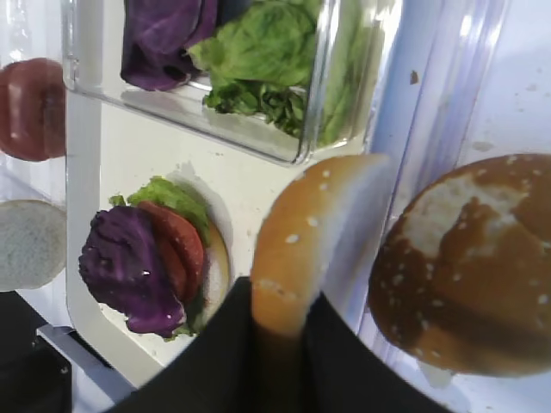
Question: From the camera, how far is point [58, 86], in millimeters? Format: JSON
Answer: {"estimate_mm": 341}

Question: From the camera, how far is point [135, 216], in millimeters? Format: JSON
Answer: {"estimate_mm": 262}

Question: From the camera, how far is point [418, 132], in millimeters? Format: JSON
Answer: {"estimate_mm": 193}

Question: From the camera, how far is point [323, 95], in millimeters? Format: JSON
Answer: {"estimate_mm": 163}

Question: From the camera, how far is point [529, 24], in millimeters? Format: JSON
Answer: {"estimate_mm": 162}

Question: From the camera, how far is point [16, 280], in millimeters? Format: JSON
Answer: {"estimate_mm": 374}

